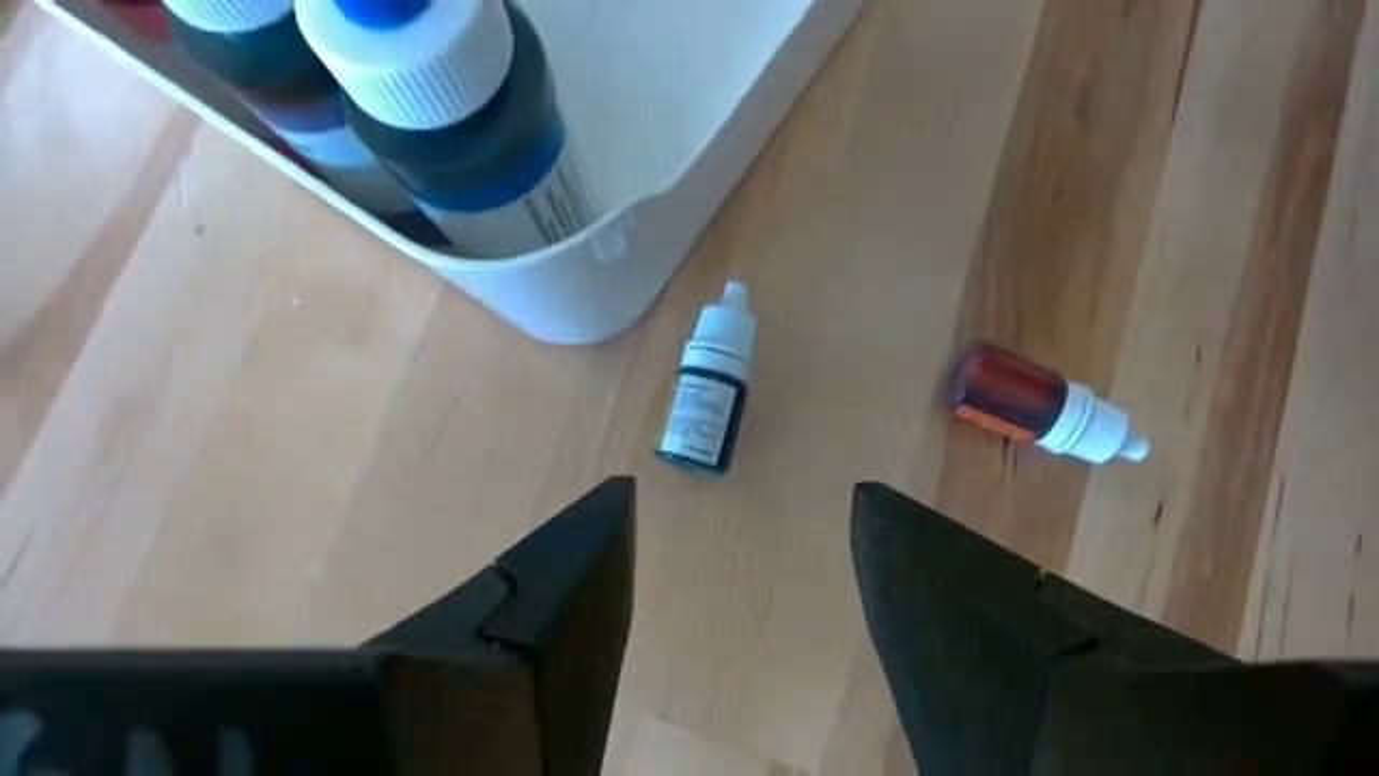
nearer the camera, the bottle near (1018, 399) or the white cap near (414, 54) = white cap
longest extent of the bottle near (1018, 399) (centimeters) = 5
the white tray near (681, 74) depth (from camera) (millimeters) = 201
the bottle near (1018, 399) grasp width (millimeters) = 17
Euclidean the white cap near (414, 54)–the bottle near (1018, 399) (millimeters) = 146
